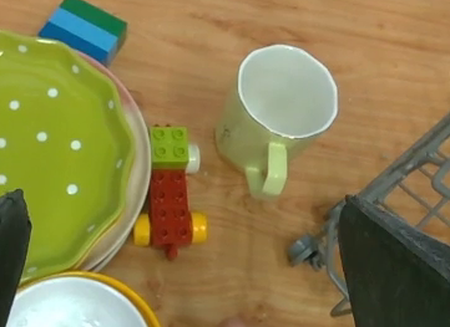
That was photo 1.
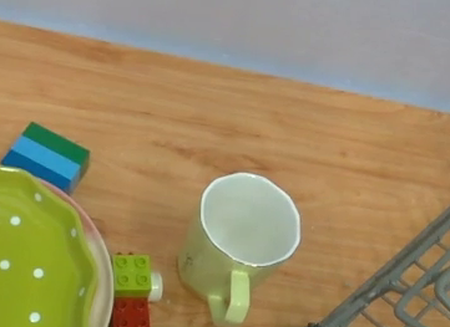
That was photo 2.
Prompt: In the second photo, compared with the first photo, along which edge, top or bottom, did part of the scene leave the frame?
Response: bottom

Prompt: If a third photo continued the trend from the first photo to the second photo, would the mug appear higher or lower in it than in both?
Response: lower

